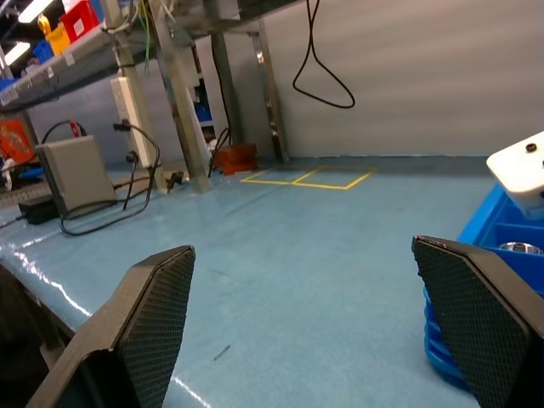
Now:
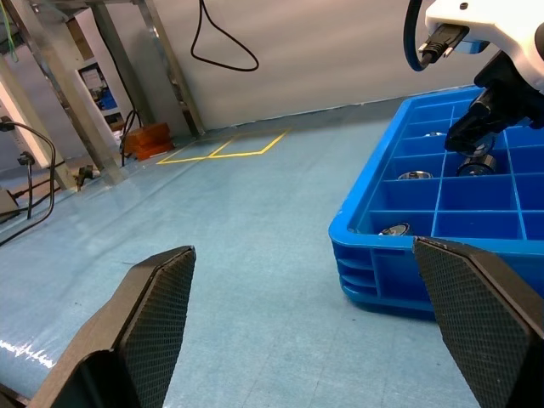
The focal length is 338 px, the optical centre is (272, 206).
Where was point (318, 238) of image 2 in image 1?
[404, 287]
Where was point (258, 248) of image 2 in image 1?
[341, 283]
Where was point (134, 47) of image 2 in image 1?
[240, 73]
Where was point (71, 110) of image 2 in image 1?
[179, 121]
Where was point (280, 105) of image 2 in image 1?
[367, 145]
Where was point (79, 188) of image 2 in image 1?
[168, 190]
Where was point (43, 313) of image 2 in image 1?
hidden
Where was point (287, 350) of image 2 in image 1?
[370, 393]
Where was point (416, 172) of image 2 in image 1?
[524, 245]
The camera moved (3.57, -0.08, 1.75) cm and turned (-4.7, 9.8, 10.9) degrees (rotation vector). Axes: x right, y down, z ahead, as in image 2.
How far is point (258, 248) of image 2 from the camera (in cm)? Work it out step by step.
Match in image 1: (341, 283)
Lens distortion: small
With the camera's turn undone = (341, 283) rotated by (4.7, -9.8, -10.9) degrees = (292, 245)
Disparity in x = 292 - 258 = 34 px
Pixels from centre = 292 - 272 = 20 px
Depth = (focal length · move right - pixels from centre · move ahead) / disparity = (338 · 3.57 - 20 · 1.75) / 34 = (1206.66 - 35) / 34 = 1171.66 / 34 = 34.5 cm
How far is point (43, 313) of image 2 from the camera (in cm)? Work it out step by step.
Match in image 1: hidden, so can't triangulate
Depth by eye ≈ 34.9 cm
